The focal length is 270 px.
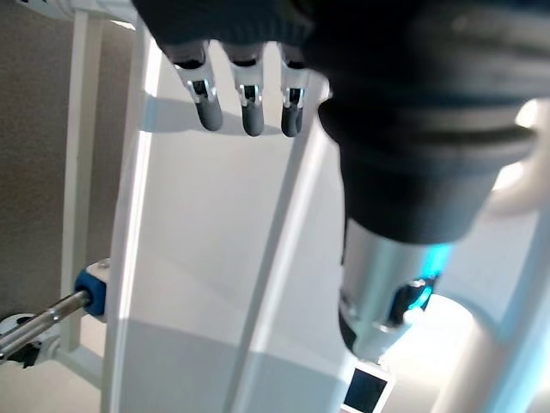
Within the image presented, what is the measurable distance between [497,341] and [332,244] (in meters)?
0.089

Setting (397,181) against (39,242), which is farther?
(39,242)

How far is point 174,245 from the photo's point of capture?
0.644ft

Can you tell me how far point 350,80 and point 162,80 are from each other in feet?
0.550

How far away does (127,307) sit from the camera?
22.5 centimetres

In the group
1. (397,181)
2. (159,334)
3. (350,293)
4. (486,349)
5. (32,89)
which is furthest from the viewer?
(32,89)

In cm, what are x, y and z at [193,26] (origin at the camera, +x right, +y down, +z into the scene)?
(-2.2, -4.9, 6.7)

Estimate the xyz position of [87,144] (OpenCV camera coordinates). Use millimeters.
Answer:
(-334, -132, 462)

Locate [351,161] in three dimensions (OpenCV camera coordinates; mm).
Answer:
(15, -13, 59)

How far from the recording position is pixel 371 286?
7.0 cm

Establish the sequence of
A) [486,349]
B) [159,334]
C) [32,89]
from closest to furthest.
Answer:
[486,349] < [159,334] < [32,89]

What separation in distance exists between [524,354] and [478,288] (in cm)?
3.3

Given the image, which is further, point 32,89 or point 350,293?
point 32,89

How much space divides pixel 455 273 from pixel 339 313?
9.7 cm

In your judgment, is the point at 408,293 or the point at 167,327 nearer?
the point at 408,293

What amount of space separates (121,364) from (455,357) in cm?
26.0

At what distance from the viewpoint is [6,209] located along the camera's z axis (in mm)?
510

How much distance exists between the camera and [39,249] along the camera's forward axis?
0.590 metres

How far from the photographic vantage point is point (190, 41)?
7.5 centimetres

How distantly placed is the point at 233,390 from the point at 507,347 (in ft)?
0.546

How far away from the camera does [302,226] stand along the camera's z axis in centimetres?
15.7

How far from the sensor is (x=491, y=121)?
0.162 feet

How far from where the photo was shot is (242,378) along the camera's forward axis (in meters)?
0.188
